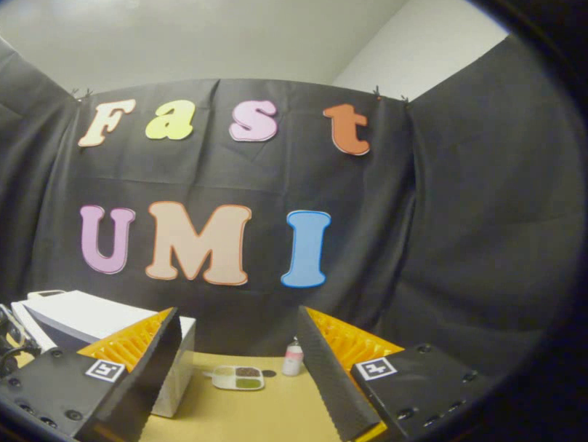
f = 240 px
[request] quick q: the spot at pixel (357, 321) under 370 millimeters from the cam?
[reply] No.
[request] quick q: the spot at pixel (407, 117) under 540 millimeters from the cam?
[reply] No.
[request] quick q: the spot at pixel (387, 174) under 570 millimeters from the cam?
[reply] No.
